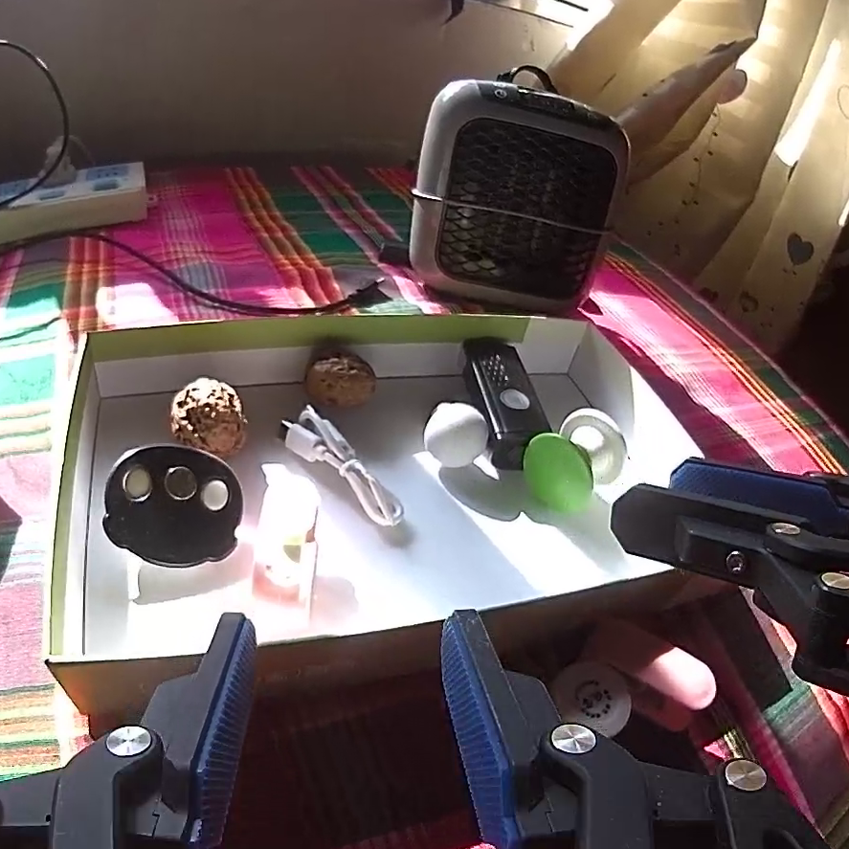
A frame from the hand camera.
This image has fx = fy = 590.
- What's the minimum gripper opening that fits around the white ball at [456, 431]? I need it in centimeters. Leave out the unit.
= 2.6
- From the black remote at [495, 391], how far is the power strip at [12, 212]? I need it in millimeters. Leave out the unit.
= 345
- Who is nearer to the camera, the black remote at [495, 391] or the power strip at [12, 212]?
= black remote
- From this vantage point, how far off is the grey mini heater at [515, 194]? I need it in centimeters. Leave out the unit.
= 28.6
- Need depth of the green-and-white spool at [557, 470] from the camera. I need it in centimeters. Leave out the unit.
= 21.6
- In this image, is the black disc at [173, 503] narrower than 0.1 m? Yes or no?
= Yes.
